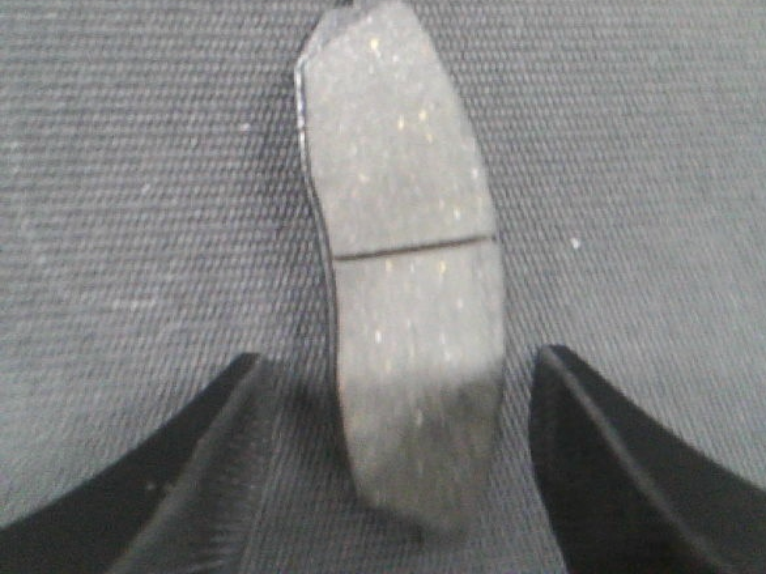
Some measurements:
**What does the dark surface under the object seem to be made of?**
Woven fabric

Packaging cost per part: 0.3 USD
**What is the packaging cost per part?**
The packaging cost per part is 0.3 USD.

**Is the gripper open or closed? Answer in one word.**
Open

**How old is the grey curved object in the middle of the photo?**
The photo can't show how old it is.

**To point my fingers straight at the belt at (680, 143), up or down in my image? Answer in a sentence.**
It's up.

**How far left/right must the TCP travel to sit in line with the belt at (680, 143)? Round it. Reply in plain English.**
3 in to the right to line up with the belt at (680, 143).

